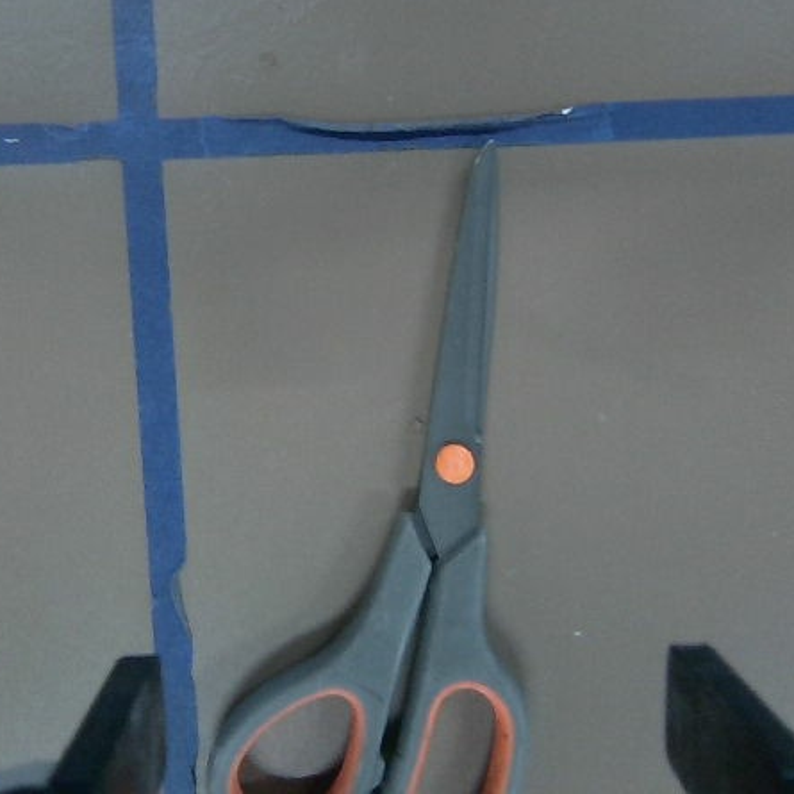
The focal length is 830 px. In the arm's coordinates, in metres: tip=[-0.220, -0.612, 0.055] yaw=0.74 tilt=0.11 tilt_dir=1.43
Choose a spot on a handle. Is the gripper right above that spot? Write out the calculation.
Handle: pixel (457, 661)
Spot straight below the gripper: (379, 588)
Offset right in the image ≈ 0.019 m
Offset up in the image ≈ -0.019 m
Image right, in the arm's axes = (cos(yaw), sin(yaw)) = (cos(0.74), sin(0.74)) = (0.738, 0.674)
Image up, in the arm's axes = (-sin(yaw), cos(yaw)) = (-0.674, 0.738)
Move = offset right × image right + offset up × image up = 0.019 × (0.738, 0.674) + (-0.019) × (-0.674, 0.738) = (0.027, -0.001) m
Goal = tip + move = (-0.220, -0.612) + (0.027, -0.001) = (-0.193, -0.613) m
Length of the move = √(0.027² + (-0.001)²) = 0.027 m
Lined up (within 0.02 m)? 0.027 ≥ 0.02, so no
